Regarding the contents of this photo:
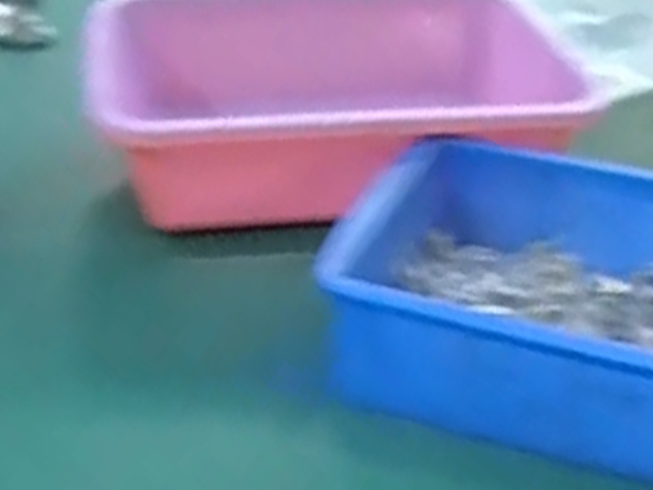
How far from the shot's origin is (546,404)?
499 millimetres

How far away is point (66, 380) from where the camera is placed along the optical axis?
0.57 meters

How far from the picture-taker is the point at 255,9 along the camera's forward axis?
76.4 centimetres

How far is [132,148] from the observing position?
623 mm

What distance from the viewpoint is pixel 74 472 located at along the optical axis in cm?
51.1

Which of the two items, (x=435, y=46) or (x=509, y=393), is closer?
(x=509, y=393)

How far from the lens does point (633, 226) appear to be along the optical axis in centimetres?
62.5

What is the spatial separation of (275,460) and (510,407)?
11.4 centimetres

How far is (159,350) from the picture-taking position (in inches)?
23.94

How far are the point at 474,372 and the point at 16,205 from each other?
0.34 meters

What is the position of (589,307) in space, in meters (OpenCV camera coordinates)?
(0.134, 0.032, 0.586)

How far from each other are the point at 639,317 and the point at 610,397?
0.336 ft

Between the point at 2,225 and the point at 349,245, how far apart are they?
0.24 metres

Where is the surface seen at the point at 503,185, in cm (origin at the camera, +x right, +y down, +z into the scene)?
(9.7, -3.3, 63.2)

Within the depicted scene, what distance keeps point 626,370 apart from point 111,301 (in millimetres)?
293

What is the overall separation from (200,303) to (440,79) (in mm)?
287

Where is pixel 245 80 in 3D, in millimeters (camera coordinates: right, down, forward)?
(-56, -113, 788)

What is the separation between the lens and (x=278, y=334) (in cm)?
62.4

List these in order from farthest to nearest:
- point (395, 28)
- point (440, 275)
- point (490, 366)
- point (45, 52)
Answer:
point (45, 52) → point (395, 28) → point (440, 275) → point (490, 366)

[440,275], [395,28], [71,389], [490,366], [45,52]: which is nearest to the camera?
[490,366]

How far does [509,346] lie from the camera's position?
49.5 cm

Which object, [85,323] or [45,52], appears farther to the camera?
[45,52]

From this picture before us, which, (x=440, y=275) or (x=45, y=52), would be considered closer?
(x=440, y=275)
